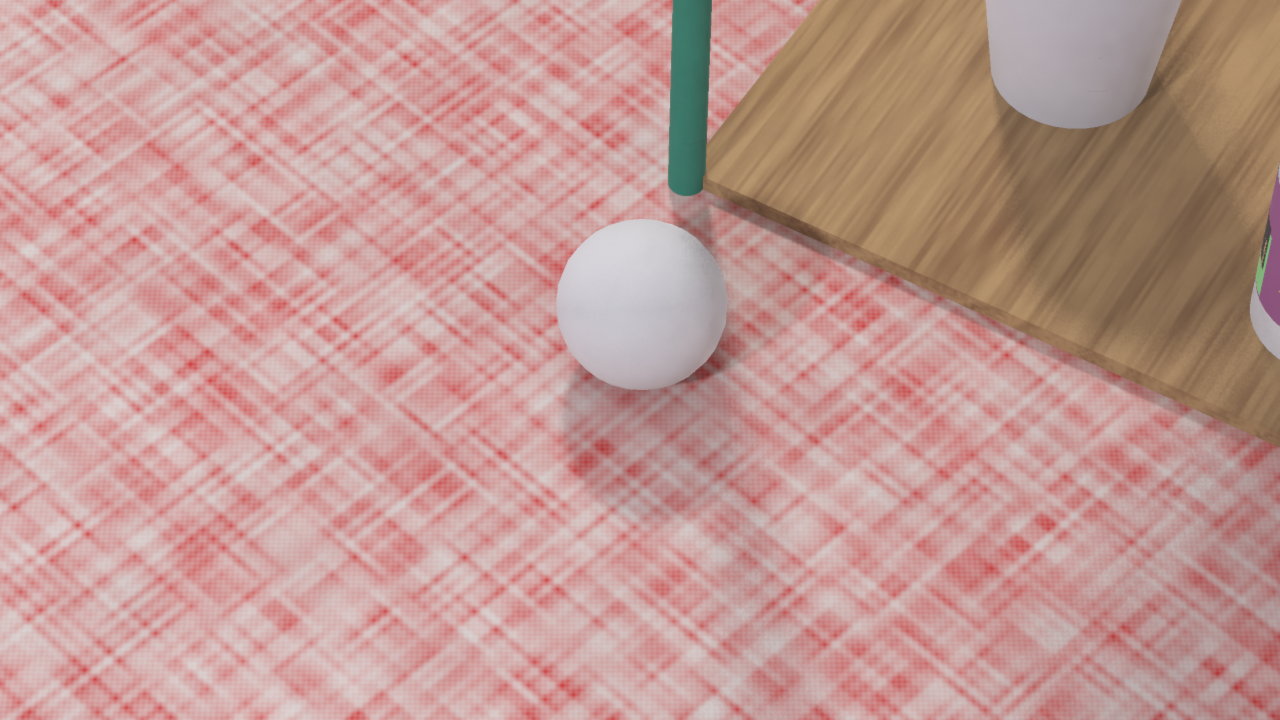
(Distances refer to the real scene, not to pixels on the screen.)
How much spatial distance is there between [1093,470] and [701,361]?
0.134 meters

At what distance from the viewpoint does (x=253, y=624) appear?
1234mm

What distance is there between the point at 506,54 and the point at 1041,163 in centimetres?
19.7

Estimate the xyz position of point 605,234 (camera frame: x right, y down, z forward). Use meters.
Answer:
(-0.011, -0.041, 1.271)

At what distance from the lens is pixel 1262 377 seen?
129.4cm

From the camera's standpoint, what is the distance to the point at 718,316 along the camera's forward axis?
4.168ft

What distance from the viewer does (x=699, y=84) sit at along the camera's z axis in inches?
51.49

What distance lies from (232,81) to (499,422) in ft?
0.599

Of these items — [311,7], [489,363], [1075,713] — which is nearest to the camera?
[1075,713]

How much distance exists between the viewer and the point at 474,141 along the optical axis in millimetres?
1366

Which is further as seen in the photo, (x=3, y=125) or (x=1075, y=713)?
(x=3, y=125)

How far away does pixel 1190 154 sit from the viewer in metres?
1.357

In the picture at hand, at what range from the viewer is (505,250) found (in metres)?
1.334

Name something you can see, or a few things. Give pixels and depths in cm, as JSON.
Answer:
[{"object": "ball", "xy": [641, 304], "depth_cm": 125.4}]

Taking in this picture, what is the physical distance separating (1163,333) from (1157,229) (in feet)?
0.152

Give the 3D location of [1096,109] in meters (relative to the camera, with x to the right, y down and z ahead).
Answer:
(0.160, -0.088, 1.355)

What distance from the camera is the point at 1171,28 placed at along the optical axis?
1396 millimetres

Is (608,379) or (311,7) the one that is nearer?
(608,379)
